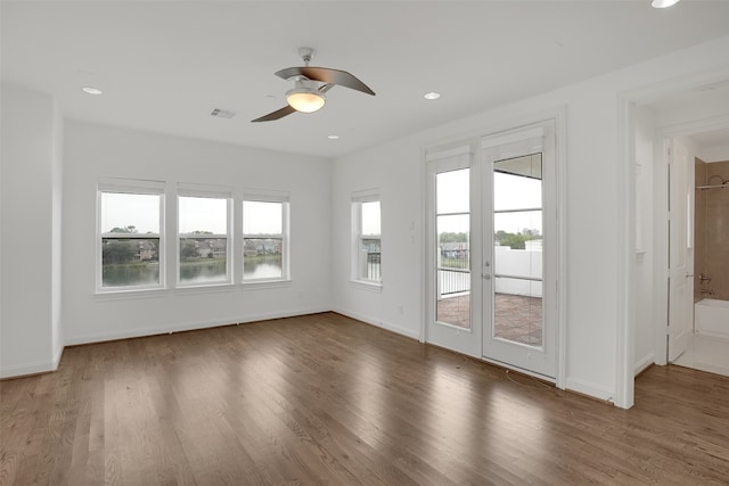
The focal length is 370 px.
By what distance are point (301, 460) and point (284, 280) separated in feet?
14.6

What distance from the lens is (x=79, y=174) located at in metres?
4.92

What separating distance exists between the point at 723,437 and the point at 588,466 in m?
1.22

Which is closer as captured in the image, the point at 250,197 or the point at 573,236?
the point at 573,236

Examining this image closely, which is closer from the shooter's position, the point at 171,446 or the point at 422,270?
the point at 171,446

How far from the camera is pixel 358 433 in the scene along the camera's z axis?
273cm

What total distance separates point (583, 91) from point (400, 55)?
1.79m

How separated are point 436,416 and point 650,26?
3.20 meters

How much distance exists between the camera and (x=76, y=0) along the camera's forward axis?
232 centimetres

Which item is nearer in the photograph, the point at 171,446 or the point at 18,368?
the point at 171,446

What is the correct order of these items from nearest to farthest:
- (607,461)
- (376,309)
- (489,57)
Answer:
(607,461)
(489,57)
(376,309)

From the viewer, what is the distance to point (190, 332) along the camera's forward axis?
221 inches

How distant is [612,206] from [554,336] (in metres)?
1.34

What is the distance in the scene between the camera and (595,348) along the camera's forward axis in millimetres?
3385

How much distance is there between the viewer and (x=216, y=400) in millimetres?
3301

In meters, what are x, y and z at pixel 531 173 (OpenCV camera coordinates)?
(1.73, -0.72, 3.88)

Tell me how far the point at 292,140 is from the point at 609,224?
435cm

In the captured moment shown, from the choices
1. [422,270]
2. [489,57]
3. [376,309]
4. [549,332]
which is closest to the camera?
[489,57]

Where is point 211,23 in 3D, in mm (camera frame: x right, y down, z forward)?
(-1046, -1501, 2555)

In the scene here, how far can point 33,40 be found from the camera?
2795mm

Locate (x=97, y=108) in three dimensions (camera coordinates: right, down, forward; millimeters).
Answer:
(-3093, -1557, 4332)

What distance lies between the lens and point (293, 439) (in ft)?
8.68

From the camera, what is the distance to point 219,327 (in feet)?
19.5
